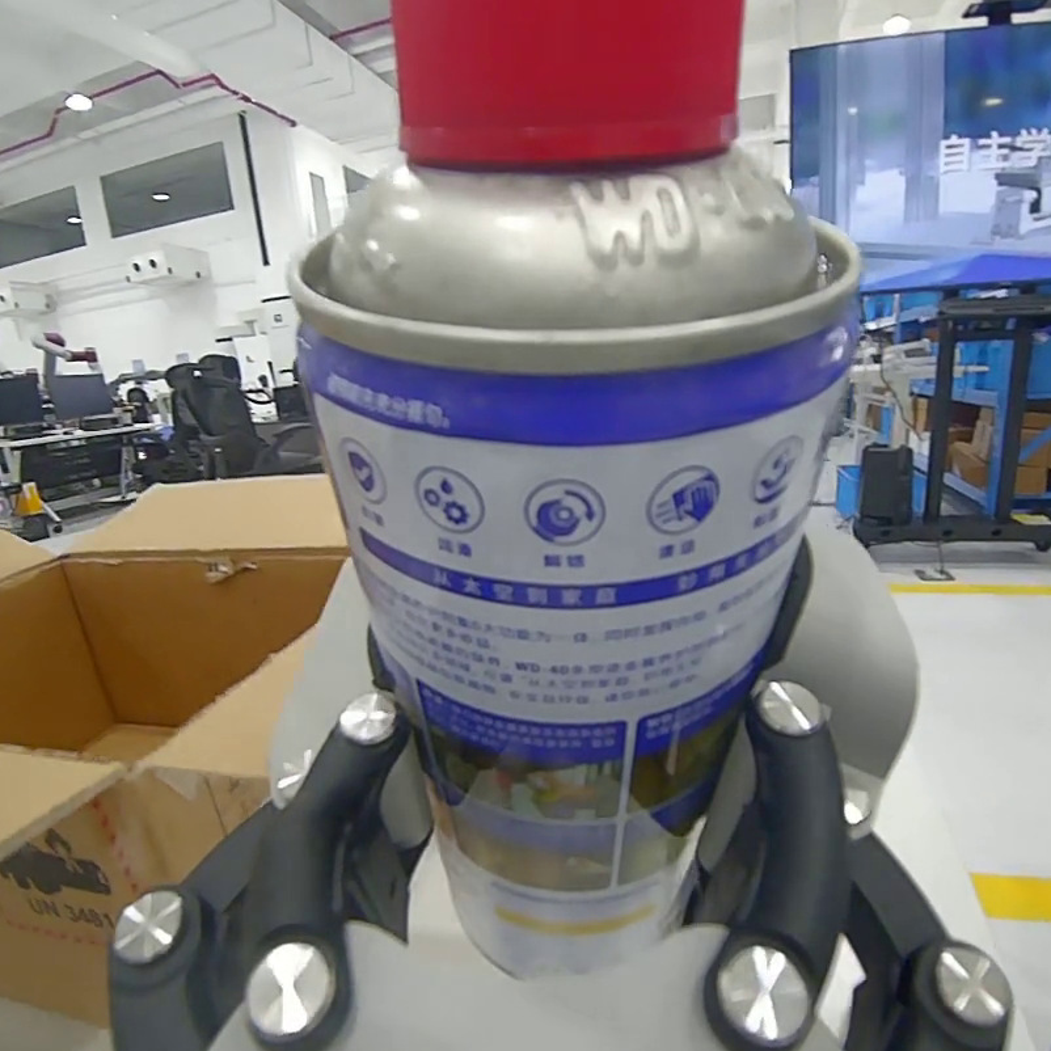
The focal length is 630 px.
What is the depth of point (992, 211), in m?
1.995
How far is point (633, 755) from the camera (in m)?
0.082
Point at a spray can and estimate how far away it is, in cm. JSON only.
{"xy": [573, 368], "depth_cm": 5.2}
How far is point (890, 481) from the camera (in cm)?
242.2
